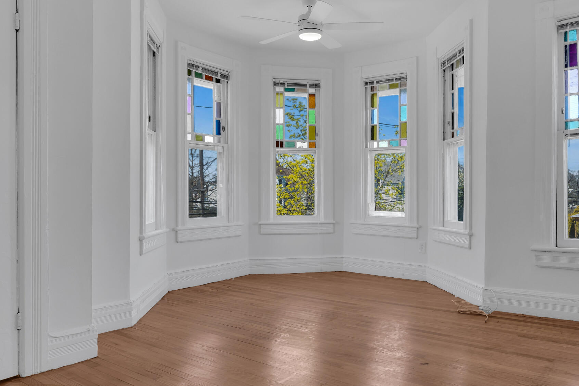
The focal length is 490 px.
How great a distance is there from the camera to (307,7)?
4.69m

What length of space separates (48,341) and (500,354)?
274 centimetres

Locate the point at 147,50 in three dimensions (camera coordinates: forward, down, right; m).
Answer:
(4.57, -1.29, -1.26)

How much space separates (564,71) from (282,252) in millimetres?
3829

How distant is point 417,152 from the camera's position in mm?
5600

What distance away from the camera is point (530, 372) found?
106 inches

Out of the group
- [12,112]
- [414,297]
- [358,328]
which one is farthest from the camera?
[414,297]

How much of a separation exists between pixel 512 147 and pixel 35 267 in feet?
11.8

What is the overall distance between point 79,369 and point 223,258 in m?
2.94

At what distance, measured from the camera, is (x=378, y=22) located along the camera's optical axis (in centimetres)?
515

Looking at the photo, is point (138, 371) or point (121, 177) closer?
point (138, 371)

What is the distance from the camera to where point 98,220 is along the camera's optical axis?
3711 millimetres

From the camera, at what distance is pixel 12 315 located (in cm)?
283

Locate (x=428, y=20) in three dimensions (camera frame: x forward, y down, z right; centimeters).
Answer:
(512, -186, 151)

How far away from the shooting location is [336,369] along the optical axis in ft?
9.42

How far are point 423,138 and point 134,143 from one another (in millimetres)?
3174

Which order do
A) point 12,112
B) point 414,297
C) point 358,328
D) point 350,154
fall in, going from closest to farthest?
point 12,112 < point 358,328 < point 414,297 < point 350,154

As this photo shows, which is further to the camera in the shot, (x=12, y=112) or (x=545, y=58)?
(x=545, y=58)

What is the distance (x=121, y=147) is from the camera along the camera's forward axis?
3.84 metres

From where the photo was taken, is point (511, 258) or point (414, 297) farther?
point (414, 297)

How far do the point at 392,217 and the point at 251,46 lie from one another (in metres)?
2.76

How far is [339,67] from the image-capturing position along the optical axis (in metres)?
6.33

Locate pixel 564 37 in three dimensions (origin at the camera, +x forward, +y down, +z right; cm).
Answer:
(384, -130, 230)
